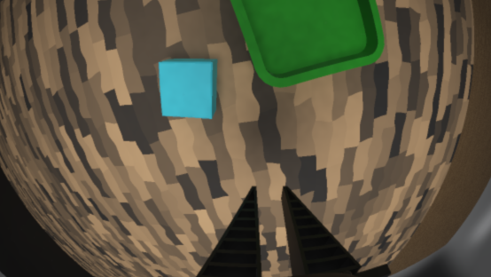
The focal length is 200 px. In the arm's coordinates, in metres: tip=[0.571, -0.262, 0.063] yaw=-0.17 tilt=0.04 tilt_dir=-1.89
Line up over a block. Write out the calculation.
Block: at (188, 87)
Going straight down, the gripper lands at: (262, 134)
Gap right in the image ≈ -0.056 m
Gap up in the image ≈ 0.049 m
Image right, in the arm's axes = (cos(yaw), sin(yaw)) = (cos(-0.17), sin(-0.17)) = (0.986, -0.169)
Image up, in the arm's axes = (-sin(yaw), cos(yaw)) = (0.169, 0.986)
Move = gap right · image right + gap up · image up = -0.056 · (0.986, -0.169) + 0.049 · (0.169, 0.986) = (-0.047, 0.058) m
Target = tip + move = (0.571, -0.262) + (-0.047, 0.058) = (0.524, -0.204) m
Distance to move = √((-0.047)² + 0.058²) = 0.075 m
Lined up before the move (within 0.02 m)? 0.075 ≥ 0.02, so no
